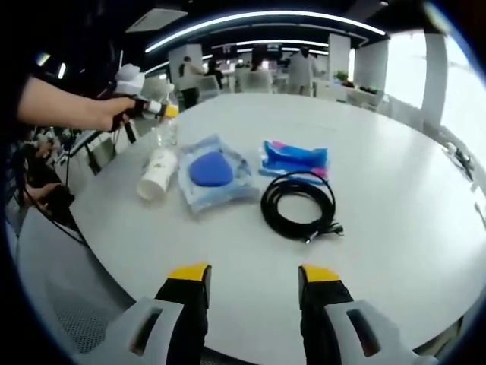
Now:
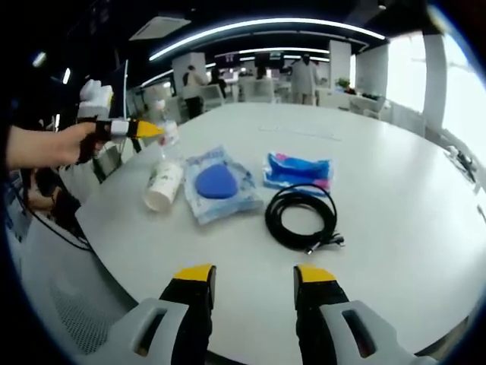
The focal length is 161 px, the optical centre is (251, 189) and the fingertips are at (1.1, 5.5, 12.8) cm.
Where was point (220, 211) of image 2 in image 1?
[214, 199]
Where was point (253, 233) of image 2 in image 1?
[248, 221]
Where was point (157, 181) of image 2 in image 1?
[150, 169]
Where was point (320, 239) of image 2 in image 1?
[318, 228]
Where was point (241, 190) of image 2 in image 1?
[236, 178]
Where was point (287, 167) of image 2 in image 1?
[284, 155]
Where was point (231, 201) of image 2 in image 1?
[226, 188]
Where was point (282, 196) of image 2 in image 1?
[278, 184]
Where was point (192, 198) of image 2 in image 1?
[186, 186]
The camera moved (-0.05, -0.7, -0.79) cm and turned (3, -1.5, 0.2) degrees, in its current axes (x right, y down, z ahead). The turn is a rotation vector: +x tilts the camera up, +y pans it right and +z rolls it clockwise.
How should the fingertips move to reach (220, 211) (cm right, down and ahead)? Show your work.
Match in image 1: (214, 199)
Lens distortion: small
Without the rotation = (214, 199) rotated by (-3, 1.5, -0.2) degrees = (218, 208)
Disparity in y = 208 - 211 = -3 px, too small to triangulate
Estimated depth ~ 23.2 cm
Right of the camera = (x - centre x) * depth / focal length = (220 - 251) * 23.2 / 161 = -4.5 cm
Down from the camera = (y - centre y) * depth / focal length = (211 - 189) * 23.2 / 161 = 3.2 cm
Offset = (right, down, depth) - fingertips = (-4.5, 3.2, 23.2) - (1.1, 5.5, 12.8) = (-5.6, -2.3, 10.4) cm
Between the fingers? no
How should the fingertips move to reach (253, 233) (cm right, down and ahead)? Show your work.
Match in image 1: (248, 221)
Lens distortion: small
Without the rotation = (248, 221) rotated by (-3, 1.5, -0.2) degrees = (252, 230)
Disparity in y = 230 - 233 = -3 px, too small to triangulate
Estimated depth ~ 22.1 cm
Right of the camera ~ 0.3 cm
Down from the camera ~ 6.2 cm
Offset = (right, down, depth) - fingertips = (0.3, 6.2, 22.1) - (1.1, 5.5, 12.8) = (-0.8, 0.7, 9.3) cm
Between the fingers? no
